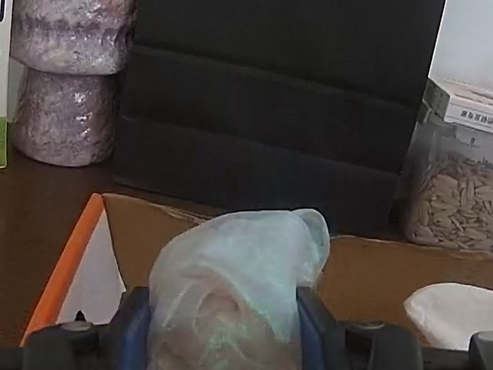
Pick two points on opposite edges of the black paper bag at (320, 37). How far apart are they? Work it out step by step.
Actual span: about 25.3 cm
Opposite edges: (139, 1), (431, 60)
Span in the image = sqrt((431 - 139)^2 + (60 - 1)^2) = 298 px
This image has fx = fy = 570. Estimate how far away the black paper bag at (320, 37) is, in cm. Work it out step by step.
Distance from the camera = focal length * actual span / span in the image = 570 * 25.3 / 298 = 48.4 cm
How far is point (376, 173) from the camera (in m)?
0.495
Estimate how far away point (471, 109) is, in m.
0.408
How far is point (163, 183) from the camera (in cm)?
52.2
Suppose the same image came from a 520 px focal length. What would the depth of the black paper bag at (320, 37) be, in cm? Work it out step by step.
Distance from the camera = focal length * actual span / span in the image = 520 * 25.3 / 298 = 44.1 cm
